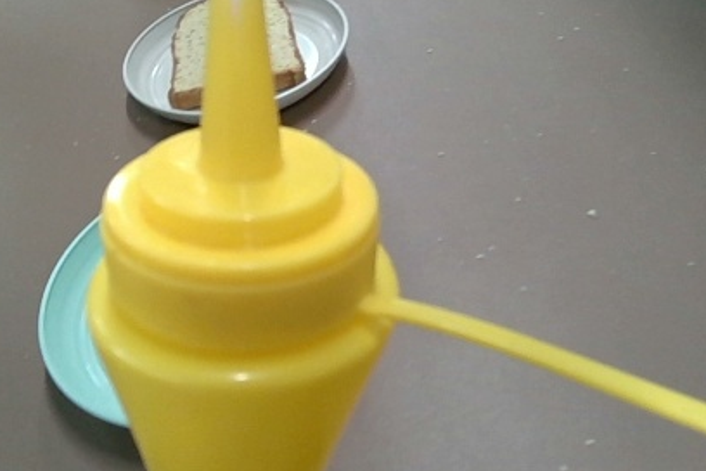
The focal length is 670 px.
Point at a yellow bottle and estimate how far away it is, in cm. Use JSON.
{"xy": [243, 255], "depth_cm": 7.5}
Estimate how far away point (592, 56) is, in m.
0.530
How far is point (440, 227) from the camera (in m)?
0.435
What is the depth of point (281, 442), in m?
0.083
